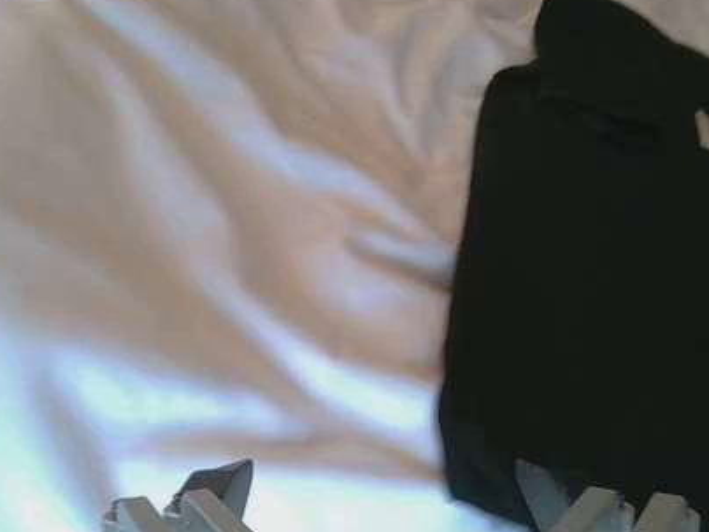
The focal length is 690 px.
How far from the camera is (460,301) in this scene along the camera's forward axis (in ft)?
1.068

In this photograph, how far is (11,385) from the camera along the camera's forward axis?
0.729ft

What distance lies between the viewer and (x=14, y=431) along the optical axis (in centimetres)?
21.7

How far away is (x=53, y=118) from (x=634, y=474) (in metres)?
0.296

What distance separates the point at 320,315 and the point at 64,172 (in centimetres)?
12.1

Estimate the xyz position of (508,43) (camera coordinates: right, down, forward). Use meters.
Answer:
(0.123, -0.178, 0.573)

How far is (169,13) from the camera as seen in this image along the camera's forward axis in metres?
0.394

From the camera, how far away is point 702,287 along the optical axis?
418mm

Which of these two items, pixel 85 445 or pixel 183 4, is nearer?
pixel 85 445

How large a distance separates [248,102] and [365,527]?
230 mm

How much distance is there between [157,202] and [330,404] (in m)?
0.116

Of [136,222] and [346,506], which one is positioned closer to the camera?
[346,506]

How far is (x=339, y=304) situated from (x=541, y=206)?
173 millimetres

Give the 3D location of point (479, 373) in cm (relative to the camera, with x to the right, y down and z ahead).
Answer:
(5.5, 4.7, 30.3)

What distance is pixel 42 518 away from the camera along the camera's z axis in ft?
0.705

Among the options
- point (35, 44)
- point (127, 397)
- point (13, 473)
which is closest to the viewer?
point (13, 473)

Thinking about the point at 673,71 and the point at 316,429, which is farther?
the point at 673,71

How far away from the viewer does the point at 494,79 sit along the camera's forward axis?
0.513 m

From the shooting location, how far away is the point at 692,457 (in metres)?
0.319

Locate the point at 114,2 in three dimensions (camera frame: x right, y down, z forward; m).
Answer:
(-0.128, -0.139, 0.377)

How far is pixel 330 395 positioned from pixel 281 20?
0.959 ft

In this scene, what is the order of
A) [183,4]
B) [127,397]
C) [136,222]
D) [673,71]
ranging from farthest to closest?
[673,71] → [183,4] → [136,222] → [127,397]

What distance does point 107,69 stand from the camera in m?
0.339
